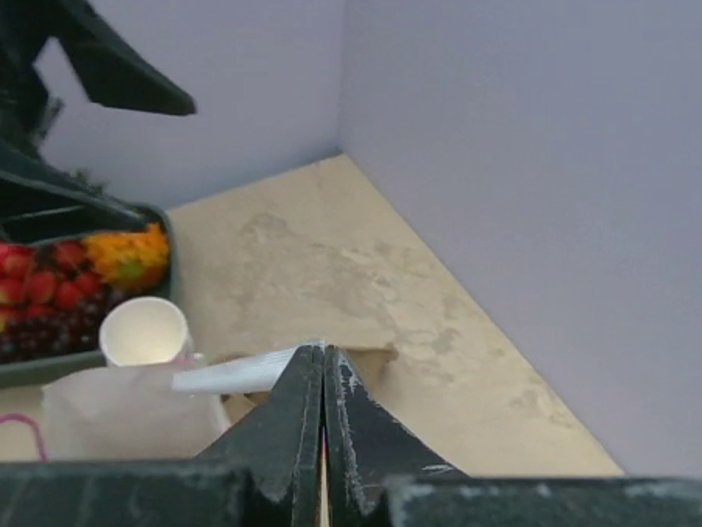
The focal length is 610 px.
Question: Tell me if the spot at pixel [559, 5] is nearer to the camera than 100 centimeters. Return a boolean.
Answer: True

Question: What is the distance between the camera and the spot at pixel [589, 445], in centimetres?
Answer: Approx. 70.9 centimeters.

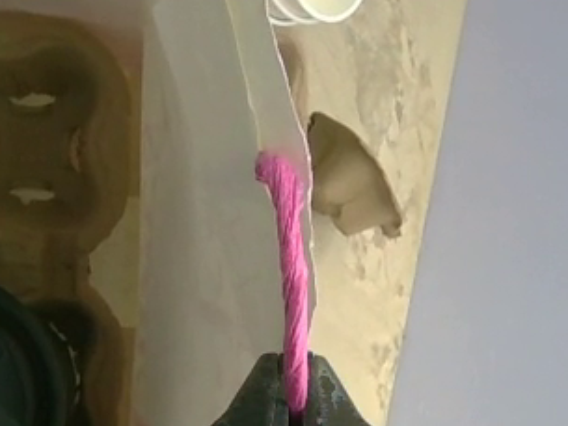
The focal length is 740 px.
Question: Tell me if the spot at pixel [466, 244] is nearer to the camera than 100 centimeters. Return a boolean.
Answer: True

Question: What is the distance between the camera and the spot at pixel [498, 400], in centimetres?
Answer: Approx. 69.6 centimeters.

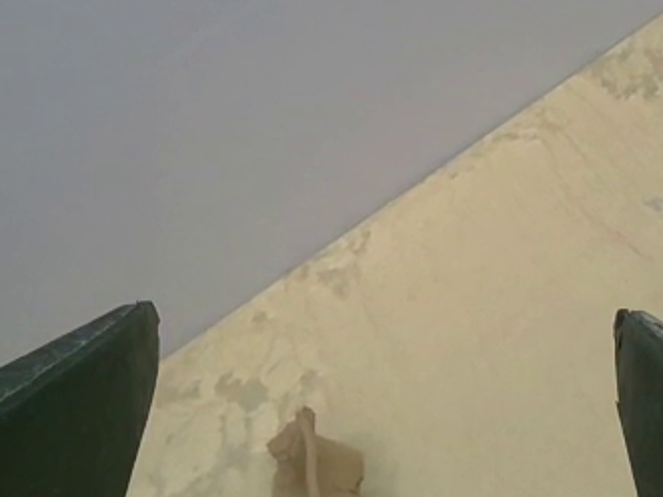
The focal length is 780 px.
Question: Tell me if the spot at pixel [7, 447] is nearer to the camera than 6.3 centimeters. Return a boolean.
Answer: False

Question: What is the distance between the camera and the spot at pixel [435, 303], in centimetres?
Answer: Approx. 64.4 centimeters.

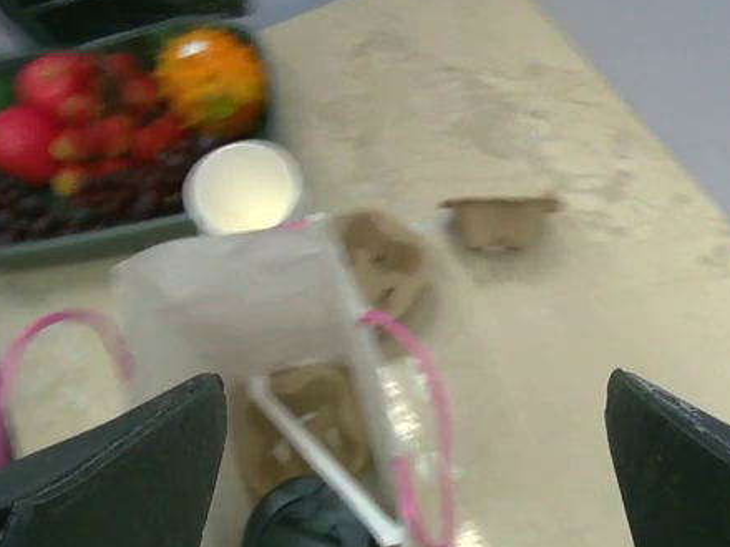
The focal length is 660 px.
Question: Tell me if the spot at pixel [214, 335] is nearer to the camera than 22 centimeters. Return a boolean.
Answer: False

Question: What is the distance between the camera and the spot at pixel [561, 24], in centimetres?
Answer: Approx. 76.9 centimeters.

